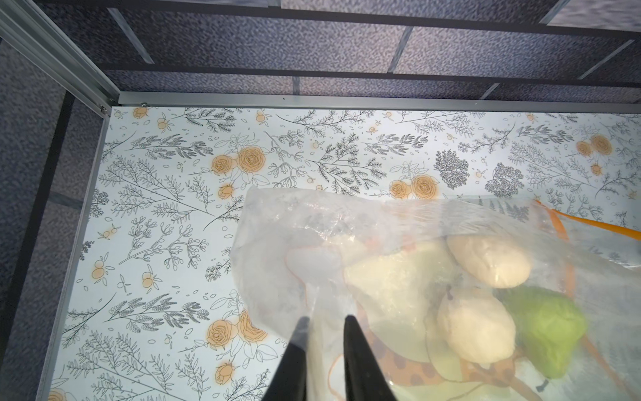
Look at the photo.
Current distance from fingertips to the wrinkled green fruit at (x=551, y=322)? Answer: Approx. 11 inches
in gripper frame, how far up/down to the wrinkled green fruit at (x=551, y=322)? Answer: Down by 5 inches
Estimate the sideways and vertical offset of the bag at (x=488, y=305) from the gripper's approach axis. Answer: Right by 6 inches / down by 4 inches
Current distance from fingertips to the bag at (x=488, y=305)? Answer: Approx. 8 inches
